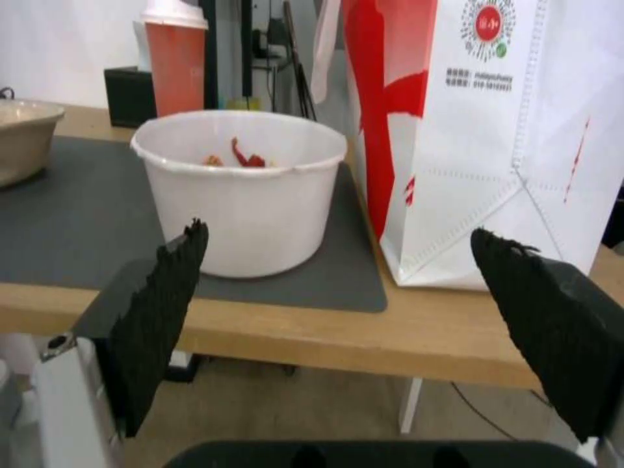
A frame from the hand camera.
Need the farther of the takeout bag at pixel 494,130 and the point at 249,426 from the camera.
The point at 249,426.
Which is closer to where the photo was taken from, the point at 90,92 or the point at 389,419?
The point at 90,92.
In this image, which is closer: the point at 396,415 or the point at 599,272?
The point at 599,272.
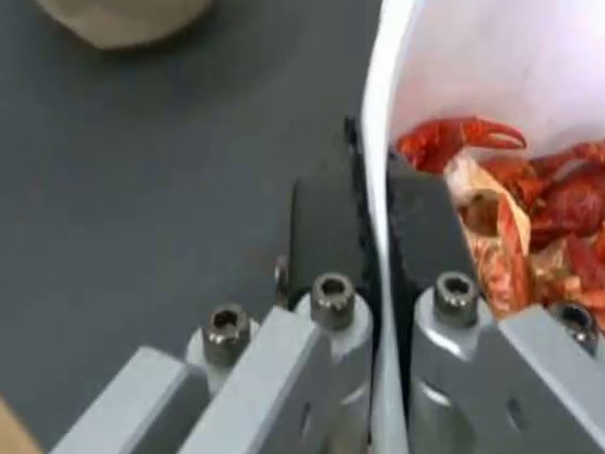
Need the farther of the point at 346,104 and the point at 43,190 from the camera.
The point at 346,104.
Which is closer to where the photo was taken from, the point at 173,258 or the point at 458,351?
The point at 458,351.
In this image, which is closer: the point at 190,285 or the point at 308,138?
The point at 190,285.
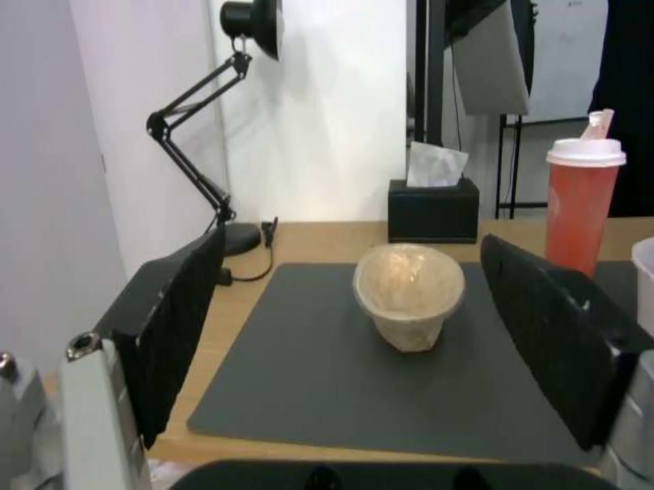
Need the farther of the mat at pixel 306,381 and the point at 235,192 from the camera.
The point at 235,192.
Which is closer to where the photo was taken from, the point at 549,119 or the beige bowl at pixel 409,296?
The beige bowl at pixel 409,296.
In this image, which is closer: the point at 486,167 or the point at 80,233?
The point at 80,233.
